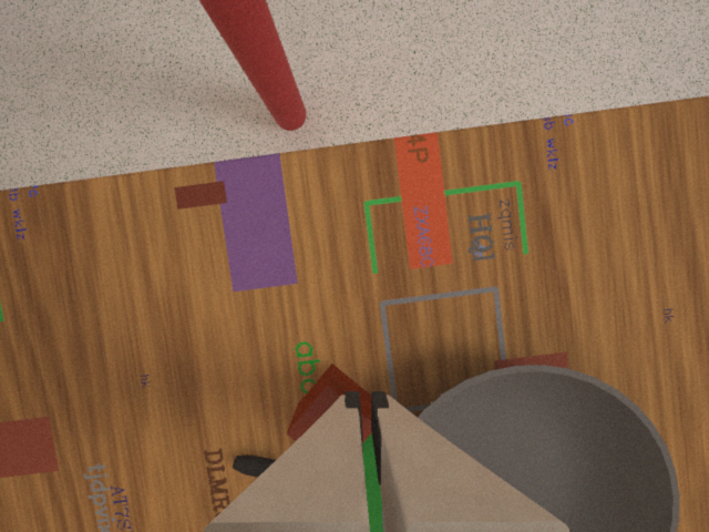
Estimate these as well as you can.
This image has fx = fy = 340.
Work out how far the bowl at (564, 446) is from the camera's viewpoint.
A. 637 mm
B. 337 mm
C. 178 mm
C
how far is the plug at (252, 464) from the bowl at (564, 446) in real life
A. 165 mm
B. 265 mm
A
Is distance camera to the spot at (136, 105) smaller than 500 mm?
A. Yes
B. No
B
Is the spot at (705, 341) at less than 100 mm from the camera?
A. Yes
B. No
B
